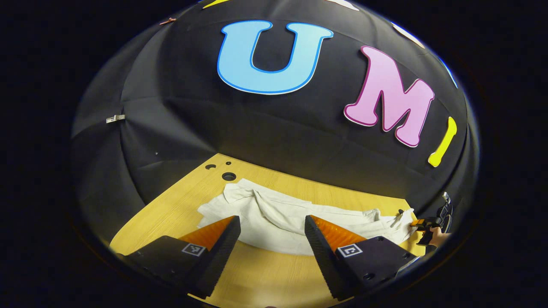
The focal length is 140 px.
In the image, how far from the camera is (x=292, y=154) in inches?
18.48

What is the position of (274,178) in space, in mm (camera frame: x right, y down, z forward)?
(2, 93, 513)

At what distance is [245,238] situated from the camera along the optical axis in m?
0.259

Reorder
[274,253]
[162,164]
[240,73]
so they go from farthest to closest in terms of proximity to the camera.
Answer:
[162,164], [240,73], [274,253]

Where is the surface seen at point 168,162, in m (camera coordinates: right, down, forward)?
(-0.521, 0.032, 0.528)

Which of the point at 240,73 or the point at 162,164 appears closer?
the point at 240,73

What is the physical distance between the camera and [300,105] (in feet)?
1.124

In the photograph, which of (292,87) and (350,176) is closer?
(292,87)

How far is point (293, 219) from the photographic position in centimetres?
33.4

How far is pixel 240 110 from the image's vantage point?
397mm

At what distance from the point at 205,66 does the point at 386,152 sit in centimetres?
67.8

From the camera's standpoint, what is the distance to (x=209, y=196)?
0.368 metres

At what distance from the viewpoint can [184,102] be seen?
1.326 feet

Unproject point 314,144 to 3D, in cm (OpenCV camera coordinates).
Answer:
(12.8, -4.4, 41.5)

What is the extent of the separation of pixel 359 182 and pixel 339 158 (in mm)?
179

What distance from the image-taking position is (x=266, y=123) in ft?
1.343

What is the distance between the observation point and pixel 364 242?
6.4 cm

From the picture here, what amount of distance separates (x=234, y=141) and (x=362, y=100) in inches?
18.00

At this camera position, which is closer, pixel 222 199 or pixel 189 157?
pixel 222 199

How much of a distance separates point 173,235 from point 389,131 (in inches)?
26.64

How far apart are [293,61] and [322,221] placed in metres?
0.379

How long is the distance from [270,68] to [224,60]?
14.6cm

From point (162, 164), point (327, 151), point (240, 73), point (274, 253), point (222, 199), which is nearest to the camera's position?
point (274, 253)
